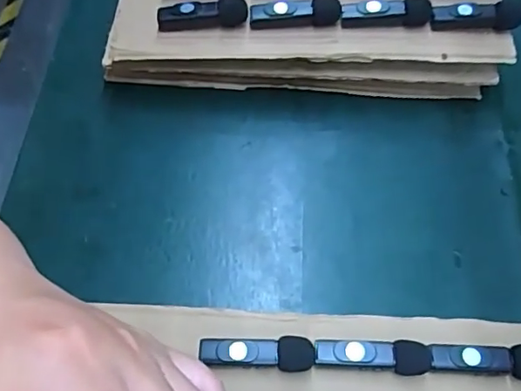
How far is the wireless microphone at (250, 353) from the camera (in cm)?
30.2
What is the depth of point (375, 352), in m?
0.294
